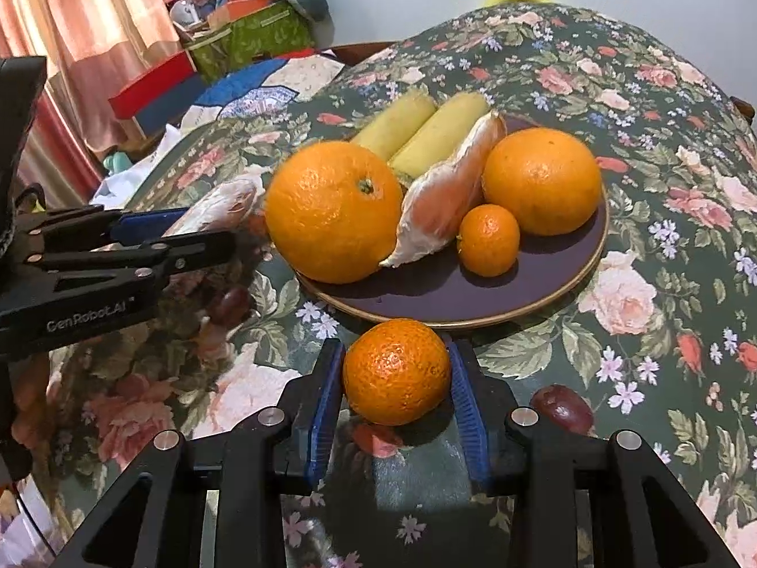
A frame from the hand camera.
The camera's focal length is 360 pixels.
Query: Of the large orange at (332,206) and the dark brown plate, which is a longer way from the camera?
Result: The dark brown plate
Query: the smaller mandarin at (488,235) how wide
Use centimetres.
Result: 2.9 cm
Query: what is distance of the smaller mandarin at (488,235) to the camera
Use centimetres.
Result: 15.2 cm
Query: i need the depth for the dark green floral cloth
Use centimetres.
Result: 12.3 cm
